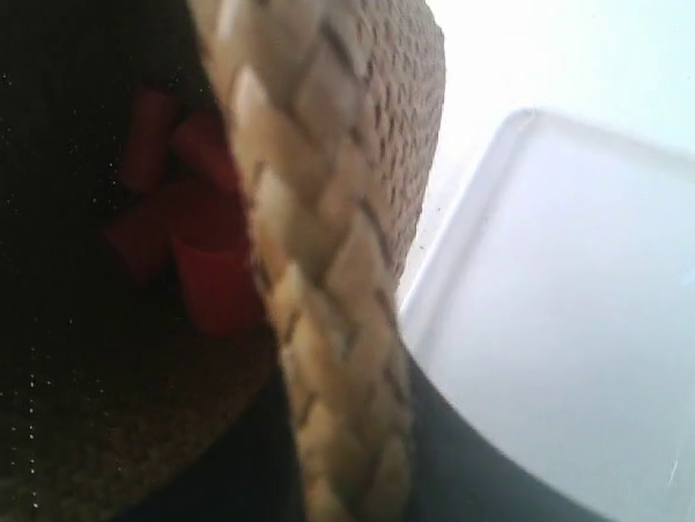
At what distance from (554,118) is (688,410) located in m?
0.22

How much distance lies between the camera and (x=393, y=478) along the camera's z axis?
7.2 cm

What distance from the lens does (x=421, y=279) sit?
0.41 m

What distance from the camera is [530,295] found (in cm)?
39.2

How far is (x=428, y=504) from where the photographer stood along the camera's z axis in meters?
0.06

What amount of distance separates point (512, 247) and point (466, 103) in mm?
128

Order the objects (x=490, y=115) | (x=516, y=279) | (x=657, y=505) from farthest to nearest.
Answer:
(x=490, y=115)
(x=516, y=279)
(x=657, y=505)

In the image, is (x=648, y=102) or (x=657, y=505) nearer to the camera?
(x=657, y=505)

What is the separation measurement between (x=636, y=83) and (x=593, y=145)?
6.7 cm

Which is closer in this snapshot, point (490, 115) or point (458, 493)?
point (458, 493)

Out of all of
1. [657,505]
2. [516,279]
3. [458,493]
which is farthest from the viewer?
[516,279]

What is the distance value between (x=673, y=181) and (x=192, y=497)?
1.429 ft

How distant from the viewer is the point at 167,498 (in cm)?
6.5

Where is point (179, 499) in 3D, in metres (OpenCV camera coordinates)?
(-0.018, 0.026, 0.063)

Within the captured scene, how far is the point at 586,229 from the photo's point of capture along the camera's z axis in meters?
0.41

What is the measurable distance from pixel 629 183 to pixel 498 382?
176 mm

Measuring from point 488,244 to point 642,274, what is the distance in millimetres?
101

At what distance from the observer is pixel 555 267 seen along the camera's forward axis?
39.7 cm

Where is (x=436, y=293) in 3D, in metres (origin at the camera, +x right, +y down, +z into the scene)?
(0.062, 0.022, 0.400)

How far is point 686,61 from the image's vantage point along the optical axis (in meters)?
0.45

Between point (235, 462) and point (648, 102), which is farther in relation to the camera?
point (648, 102)

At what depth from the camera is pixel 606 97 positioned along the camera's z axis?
17.42 inches

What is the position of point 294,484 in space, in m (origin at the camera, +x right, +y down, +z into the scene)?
(-0.006, 0.026, 0.068)
